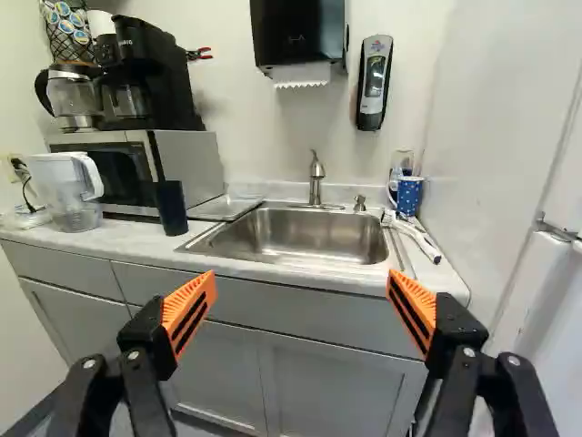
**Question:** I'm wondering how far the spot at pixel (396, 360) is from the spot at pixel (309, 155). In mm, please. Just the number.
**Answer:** 841

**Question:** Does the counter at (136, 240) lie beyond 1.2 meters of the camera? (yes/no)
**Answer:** No

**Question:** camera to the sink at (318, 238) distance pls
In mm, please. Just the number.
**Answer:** 955

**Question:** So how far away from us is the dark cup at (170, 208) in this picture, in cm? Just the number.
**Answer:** 65.6

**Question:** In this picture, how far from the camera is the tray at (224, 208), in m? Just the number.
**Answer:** 0.913

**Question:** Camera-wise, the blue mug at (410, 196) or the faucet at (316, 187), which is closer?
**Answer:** blue mug

